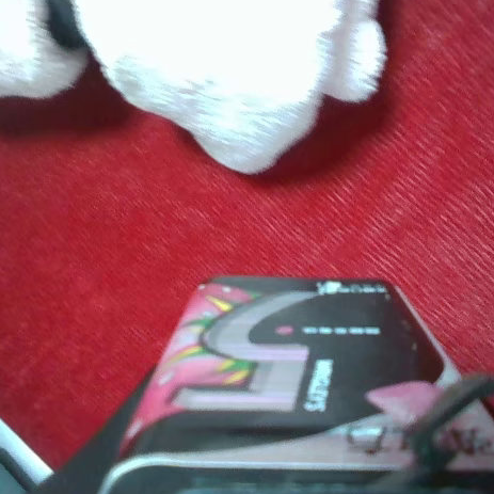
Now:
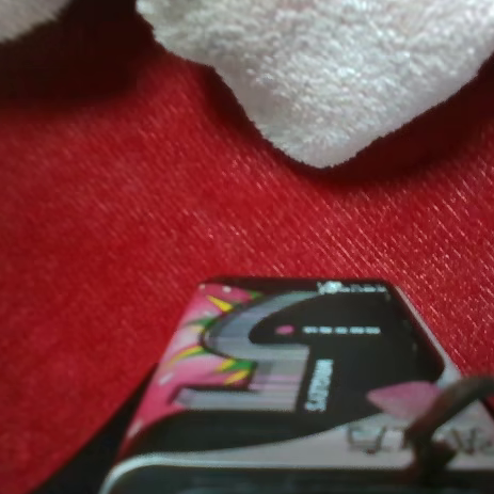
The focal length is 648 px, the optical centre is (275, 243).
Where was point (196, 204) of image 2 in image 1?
[174, 196]
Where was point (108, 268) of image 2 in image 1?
[121, 238]
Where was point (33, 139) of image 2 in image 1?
[72, 155]
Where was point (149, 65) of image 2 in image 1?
hidden
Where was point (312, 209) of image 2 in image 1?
[249, 199]
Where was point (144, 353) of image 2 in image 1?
[145, 294]
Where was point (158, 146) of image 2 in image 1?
[149, 159]
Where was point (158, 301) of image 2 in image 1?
[153, 260]
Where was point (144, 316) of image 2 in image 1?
[144, 269]
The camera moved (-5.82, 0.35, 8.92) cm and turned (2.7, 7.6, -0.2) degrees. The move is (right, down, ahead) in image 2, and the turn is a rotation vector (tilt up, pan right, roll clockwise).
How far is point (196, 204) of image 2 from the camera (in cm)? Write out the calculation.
Same point in image 1: (174, 196)
Lens distortion: small
With the camera's turn undone = (174, 196) rotated by (-2.7, -7.6, 0.2) degrees = (84, 225)
Shift in x = 84 - 196 = -112 px
Pixels from centre = 84 - 275 = -191 px
Depth = (focal length × move right - pixels from centre × move ahead) / shift = (648 × (-5.82) - (-191) × 8.92) / (-112) = (-3771.36 - (-1703.72)) / (-112) = -2067.64 / (-112) = 18.5 cm
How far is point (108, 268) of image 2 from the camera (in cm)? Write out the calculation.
Same point in image 1: (121, 238)
Lens distortion: small
With the camera's turn undone = (121, 238) rotated by (-2.7, -7.6, 0.2) degrees = (26, 268)
Shift in x = 26 - 108 = -82 px
Pixels from centre = 26 - 275 = -249 px
Depth = (focal length × move right - pixels from centre × move ahead) / shift = (648 × (-5.82) - (-249) × 8.92) / (-82) = (-3771.36 - (-2221.08)) / (-82) = -1550.28 / (-82) = 18.9 cm
